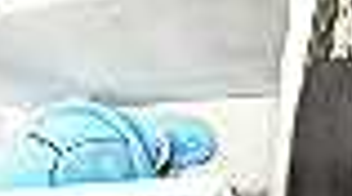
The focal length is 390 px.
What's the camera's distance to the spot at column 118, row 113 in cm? 31.6cm.
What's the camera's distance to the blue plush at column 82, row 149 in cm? 28.2cm.
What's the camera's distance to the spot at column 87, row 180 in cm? 26.5cm.
